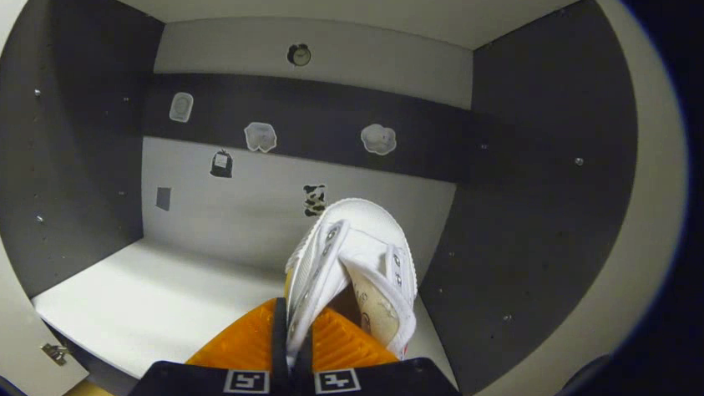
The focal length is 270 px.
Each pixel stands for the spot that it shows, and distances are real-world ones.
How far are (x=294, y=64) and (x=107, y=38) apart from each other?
0.874 ft

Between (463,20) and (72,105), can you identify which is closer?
(72,105)

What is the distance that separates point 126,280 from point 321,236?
31.5cm

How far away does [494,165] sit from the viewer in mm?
277

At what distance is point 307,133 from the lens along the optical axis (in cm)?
34.3

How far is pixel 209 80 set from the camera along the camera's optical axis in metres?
0.31

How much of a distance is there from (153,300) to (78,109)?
0.29m

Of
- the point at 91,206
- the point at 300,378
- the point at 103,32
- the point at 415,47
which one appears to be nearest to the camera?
the point at 300,378

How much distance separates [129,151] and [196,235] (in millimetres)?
189

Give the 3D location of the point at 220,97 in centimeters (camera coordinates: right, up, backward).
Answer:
(-18.0, 16.1, -31.8)

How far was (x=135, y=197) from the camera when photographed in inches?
13.11

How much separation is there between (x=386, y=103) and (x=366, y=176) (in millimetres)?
116

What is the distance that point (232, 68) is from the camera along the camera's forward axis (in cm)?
30.8

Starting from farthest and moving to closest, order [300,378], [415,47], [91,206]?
[415,47] > [91,206] > [300,378]

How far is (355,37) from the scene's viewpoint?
31.1cm

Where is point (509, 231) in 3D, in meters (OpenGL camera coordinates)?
(0.159, -0.040, -0.232)

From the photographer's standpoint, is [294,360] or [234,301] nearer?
[294,360]

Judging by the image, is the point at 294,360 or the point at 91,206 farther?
the point at 91,206

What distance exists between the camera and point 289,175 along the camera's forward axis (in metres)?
0.36

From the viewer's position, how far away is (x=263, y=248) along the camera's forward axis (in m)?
0.39

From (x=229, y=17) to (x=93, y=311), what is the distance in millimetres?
496

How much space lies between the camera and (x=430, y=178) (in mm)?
369

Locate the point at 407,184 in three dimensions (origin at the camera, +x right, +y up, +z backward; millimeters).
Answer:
(78, 20, -371)
